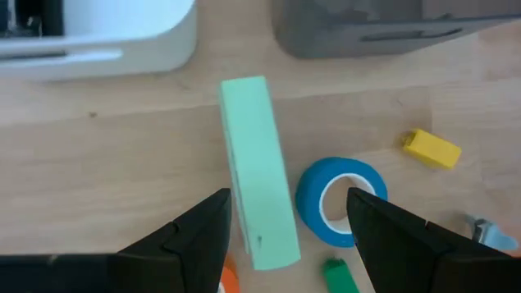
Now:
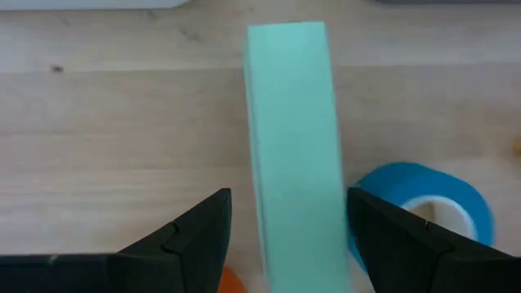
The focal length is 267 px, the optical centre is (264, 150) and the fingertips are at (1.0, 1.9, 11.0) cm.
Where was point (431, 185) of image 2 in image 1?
[346, 167]
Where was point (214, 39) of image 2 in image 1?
[199, 88]
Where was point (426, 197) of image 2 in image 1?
[343, 174]
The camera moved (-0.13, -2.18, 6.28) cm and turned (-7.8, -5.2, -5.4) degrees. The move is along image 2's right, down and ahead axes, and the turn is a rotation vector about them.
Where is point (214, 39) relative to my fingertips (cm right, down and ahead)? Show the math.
In image 1: (199, 88)
Lens distortion: small
Corrected for the turn = (199, 88) rotated by (7.8, 5.2, 5.4) degrees = (230, 45)
Parallax in x = 230 - 214 = 16 px
Pixels from centre = 230 - 264 = -34 px
Depth = (focal length · move right - pixels from centre · move ahead) / parallax = (267 · (-0.13) - (-34) · 6.28) / 16 = (-34.71 - (-213.52)) / 16 = 178.81 / 16 = 11.2 cm
Right of the camera = (x - centre x) · depth / focal length = (214 - 264) · 11.2 / 267 = -2.1 cm
Down from the camera = (y - centre y) · depth / focal length = (39 - 150) · 11.2 / 267 = -4.7 cm
Offset = (right, down, depth) - fingertips = (-2.1, -4.7, 11.2) - (1.0, 1.9, 11.0) = (-3.1, -6.6, 0.2) cm
Would the fingertips close on that exact spot? no
